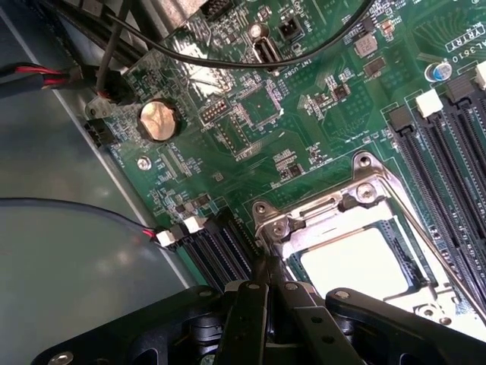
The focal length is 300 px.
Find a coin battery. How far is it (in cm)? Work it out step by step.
Position in the image: (157, 120)
Edges: (148, 102), (170, 137)
Apparent size = sqrt((170 - 148)**2 + (137 - 102)**2) = 41 px
Real size ~ 2.1 cm
Depth = focal length * real size / apparent size = 300 * 2.1 / 41 = 15.4 cm
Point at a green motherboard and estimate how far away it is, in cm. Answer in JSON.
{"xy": [250, 114], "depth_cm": 14.5}
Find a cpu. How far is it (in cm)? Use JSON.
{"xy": [356, 263], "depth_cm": 14.8}
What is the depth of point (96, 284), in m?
0.135
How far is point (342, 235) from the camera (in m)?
0.146
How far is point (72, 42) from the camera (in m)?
0.174
